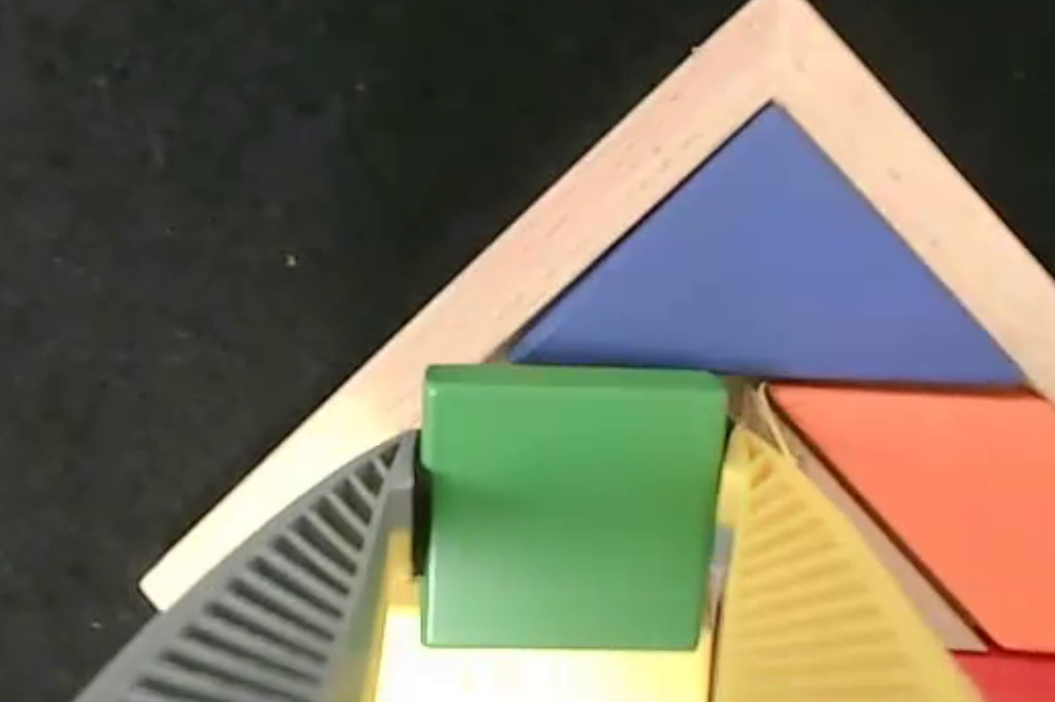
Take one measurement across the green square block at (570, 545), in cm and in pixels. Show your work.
Physical size ~ 3.8 cm
Edge pixels: (568, 648), (574, 368)
Size in the image = sqrt((574 - 568)**2 + (648 - 368)**2) = 280 px
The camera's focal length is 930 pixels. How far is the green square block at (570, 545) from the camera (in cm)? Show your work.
Distance = focal length * physical size / size in the image = 930 * 3.8 / 280 = 12.6 cm
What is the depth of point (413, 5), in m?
0.123
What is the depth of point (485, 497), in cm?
11.7
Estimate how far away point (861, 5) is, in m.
0.118
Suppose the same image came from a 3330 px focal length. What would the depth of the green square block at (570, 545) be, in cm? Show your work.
Distance = focal length * physical size / size in the image = 3330 * 3.8 / 280 = 45.2 cm
